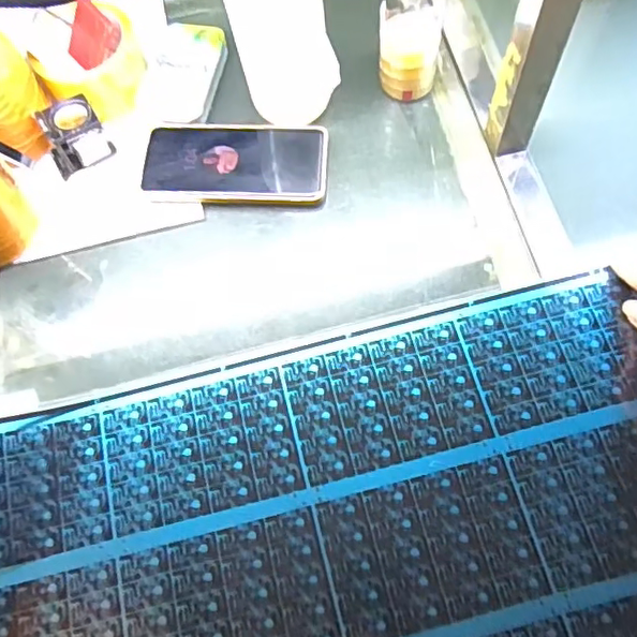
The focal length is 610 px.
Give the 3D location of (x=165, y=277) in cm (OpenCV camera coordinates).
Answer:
(-12.8, -3.5, 51.4)

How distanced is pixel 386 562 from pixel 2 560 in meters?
0.268

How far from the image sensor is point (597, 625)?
0.394 metres

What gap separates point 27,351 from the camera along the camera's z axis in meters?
0.500

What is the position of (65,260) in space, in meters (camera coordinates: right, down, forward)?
(-0.219, -0.051, 0.530)

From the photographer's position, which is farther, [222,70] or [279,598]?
[222,70]

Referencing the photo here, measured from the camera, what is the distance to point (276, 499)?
0.436 meters

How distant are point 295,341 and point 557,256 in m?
0.225

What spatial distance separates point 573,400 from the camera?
0.450m

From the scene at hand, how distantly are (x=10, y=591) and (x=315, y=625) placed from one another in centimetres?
21.2

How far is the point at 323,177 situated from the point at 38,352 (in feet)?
0.920

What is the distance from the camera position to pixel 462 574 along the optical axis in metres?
0.410

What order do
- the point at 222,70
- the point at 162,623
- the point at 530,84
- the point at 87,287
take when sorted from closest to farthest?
1. the point at 162,623
2. the point at 530,84
3. the point at 87,287
4. the point at 222,70

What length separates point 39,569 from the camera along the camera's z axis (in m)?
0.426

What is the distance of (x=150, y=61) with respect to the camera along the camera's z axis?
0.577m

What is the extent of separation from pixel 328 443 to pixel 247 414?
2.57 inches

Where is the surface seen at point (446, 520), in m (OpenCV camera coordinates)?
(0.089, 0.140, 0.424)

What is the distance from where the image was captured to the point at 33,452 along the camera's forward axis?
1.492 ft

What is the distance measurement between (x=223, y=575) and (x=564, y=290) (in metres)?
0.334

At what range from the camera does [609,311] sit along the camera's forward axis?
1.562 ft

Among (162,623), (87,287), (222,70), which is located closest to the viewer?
(162,623)

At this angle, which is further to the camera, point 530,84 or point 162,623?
point 530,84

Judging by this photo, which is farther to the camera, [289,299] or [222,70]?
[222,70]
